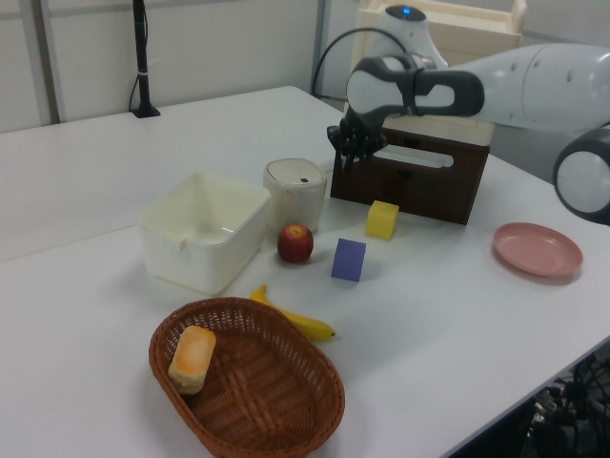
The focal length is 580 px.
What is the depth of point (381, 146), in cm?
116.6
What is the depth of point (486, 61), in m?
0.767
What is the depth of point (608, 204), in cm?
61.0
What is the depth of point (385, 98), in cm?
87.3
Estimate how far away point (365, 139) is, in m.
1.141
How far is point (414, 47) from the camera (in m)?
0.939
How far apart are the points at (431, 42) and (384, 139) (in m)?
0.253
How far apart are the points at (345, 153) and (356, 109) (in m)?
0.256
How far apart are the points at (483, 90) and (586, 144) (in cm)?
17.8
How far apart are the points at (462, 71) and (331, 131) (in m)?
0.400
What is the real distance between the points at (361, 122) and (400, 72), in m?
0.243
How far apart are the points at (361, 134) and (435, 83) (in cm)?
34.8
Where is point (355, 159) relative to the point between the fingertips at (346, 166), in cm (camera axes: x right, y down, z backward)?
1.8, -1.1, 2.4
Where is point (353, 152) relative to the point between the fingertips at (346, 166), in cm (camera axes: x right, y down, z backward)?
1.2, -2.6, 2.8
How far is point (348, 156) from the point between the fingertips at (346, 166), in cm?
4.1
